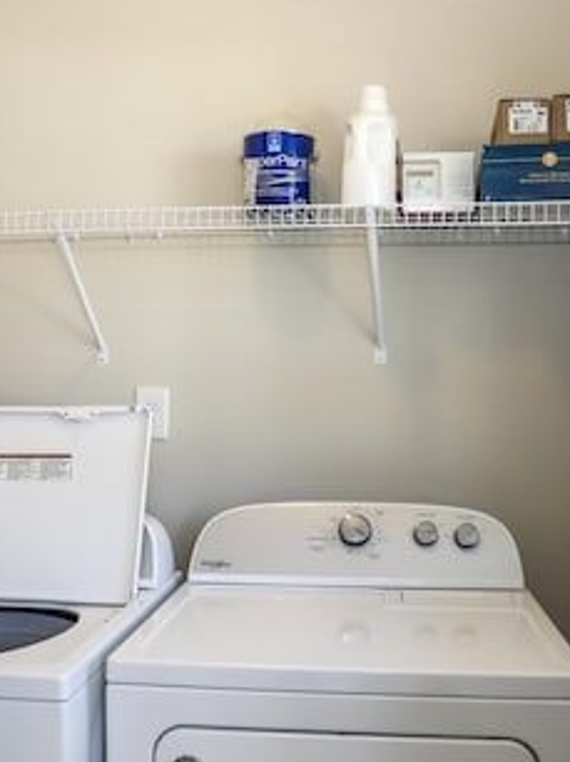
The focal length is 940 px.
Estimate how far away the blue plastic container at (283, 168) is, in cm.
201.6
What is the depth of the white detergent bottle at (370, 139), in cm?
197.1
